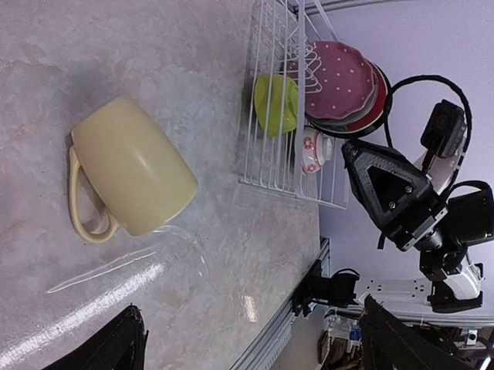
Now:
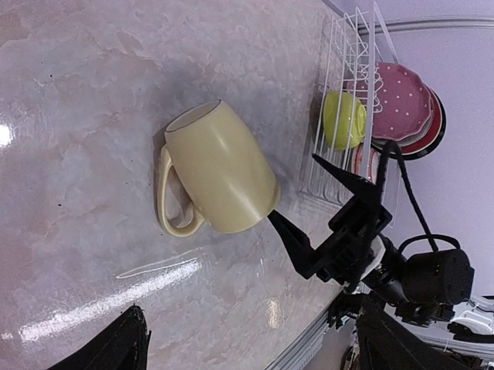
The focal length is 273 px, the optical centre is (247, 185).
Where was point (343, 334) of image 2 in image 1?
[313, 320]
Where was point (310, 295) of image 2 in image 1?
[268, 287]
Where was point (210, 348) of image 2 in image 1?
[162, 354]
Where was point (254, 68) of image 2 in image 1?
[171, 60]
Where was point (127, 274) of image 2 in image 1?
[56, 288]
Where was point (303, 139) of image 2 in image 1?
[236, 127]
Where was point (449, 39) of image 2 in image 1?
[392, 13]
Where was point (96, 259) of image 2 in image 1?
[21, 276]
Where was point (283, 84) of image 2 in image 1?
[207, 72]
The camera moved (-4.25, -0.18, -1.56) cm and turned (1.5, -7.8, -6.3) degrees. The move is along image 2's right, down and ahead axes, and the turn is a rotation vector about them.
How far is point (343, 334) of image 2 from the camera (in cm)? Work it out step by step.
Match in image 1: (313, 320)
Lens distortion: too large to triangulate
Depth by eye ~ 75.4 cm
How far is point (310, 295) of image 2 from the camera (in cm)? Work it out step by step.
Match in image 1: (268, 287)
Lens distortion: too large to triangulate
Depth by eye ~ 52.3 cm
